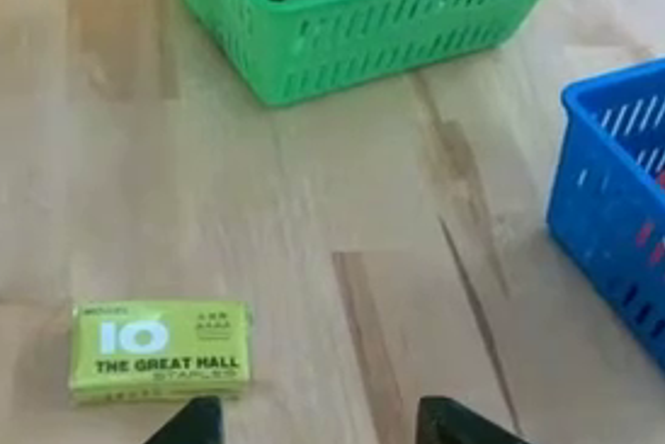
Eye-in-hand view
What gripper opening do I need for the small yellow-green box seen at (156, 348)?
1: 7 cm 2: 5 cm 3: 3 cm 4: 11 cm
3
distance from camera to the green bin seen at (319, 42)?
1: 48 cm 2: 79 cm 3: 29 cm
3
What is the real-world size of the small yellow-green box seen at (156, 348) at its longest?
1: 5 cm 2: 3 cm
1
